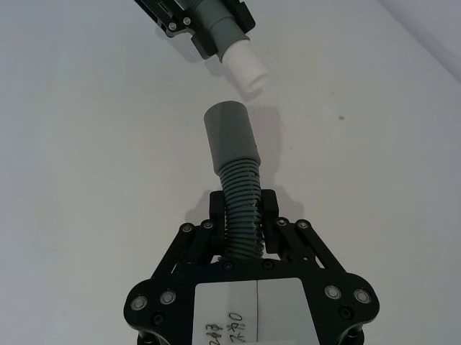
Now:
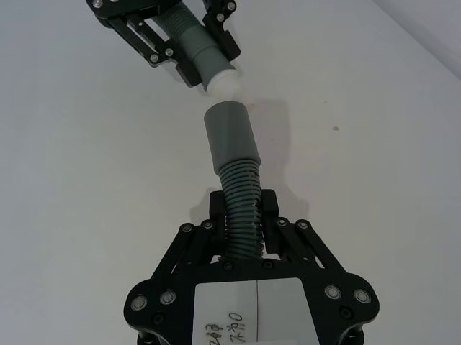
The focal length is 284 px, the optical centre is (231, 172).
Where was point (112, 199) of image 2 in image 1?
[128, 169]
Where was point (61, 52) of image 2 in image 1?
[81, 28]
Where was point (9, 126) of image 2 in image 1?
[28, 95]
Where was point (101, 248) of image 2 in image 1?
[117, 214]
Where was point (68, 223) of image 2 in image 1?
[85, 190]
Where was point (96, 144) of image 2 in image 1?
[113, 117]
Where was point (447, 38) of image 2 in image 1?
[445, 40]
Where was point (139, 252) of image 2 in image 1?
[153, 219]
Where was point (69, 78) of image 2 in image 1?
[89, 54]
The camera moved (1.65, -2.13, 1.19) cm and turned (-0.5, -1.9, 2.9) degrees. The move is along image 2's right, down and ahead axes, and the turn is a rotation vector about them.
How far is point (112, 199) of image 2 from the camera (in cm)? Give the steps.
Same point in image 1: (128, 169)
Lens distortion: small
With the camera's turn undone = (128, 169) rotated by (0.5, 1.9, -2.9) degrees = (138, 171)
Parallax in y = 171 - 199 = -28 px
Pixels from centre = 171 - 172 = -1 px
Depth = (focal length * move down - pixels from centre * move ahead) / parallax = (284 * (-2.13) - (-1) * 1.19) / (-28) = (-604.92 - (-1.19)) / (-28) = -603.73 / (-28) = 21.6 cm
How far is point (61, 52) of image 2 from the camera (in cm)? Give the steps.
Same point in image 1: (81, 28)
Lens distortion: small
With the camera's turn undone = (81, 28) rotated by (0.5, 1.9, -2.9) degrees = (85, 35)
Parallax in x = 85 - 61 = 24 px
Pixels from centre = 85 - 231 = -146 px
Depth = (focal length * move right - pixels from centre * move ahead) / parallax = (284 * 1.65 - (-146) * 1.19) / 24 = (468.6 - (-173.74)) / 24 = 642.34 / 24 = 26.8 cm
